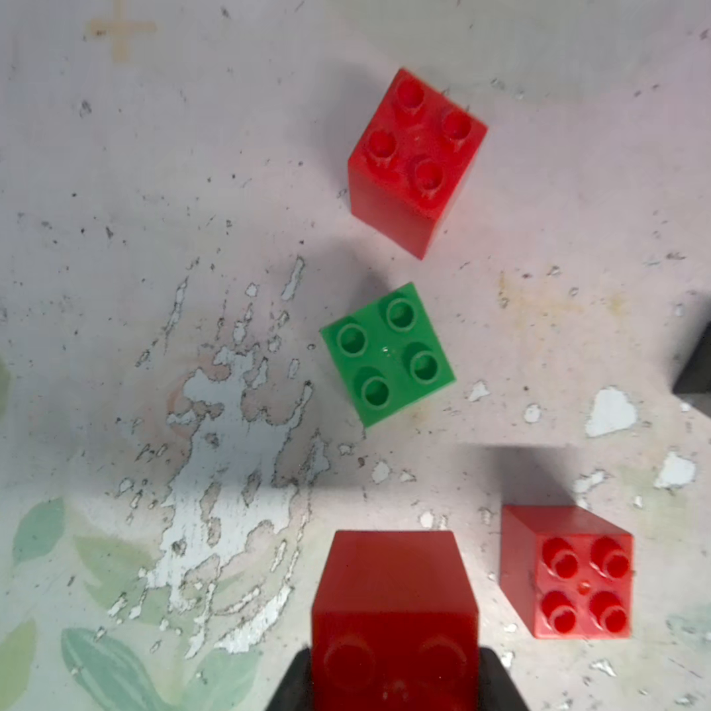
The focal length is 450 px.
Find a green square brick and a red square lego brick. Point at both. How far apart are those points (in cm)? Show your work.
Green square brick: at (388, 353), depth ≈ 13.5 cm
Red square lego brick: at (393, 623), depth ≈ 8.3 cm
Difference across the image ≈ 5.2 cm
Depth difference = 13.5 − 8.3 = 5.2 cm
Straight-line distance = √(difference across the image² + depth difference²) = √(5.2² + 5.2²) = 7.4 cm
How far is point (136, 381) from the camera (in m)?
0.17
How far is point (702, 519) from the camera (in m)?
0.18
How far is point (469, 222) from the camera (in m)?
0.17
